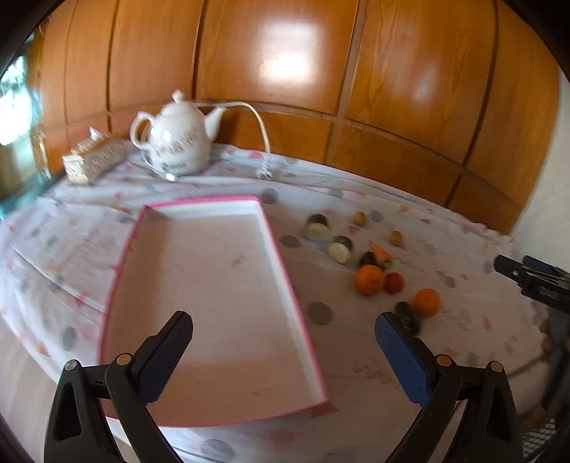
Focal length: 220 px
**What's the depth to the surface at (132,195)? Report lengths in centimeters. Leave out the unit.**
35.5

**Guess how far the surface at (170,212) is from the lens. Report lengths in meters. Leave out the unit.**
0.308

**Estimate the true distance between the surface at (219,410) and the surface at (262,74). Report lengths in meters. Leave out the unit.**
0.602

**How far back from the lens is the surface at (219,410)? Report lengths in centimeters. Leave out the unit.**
13.8

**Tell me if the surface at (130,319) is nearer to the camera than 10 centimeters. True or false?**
false

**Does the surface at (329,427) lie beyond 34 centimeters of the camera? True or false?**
false

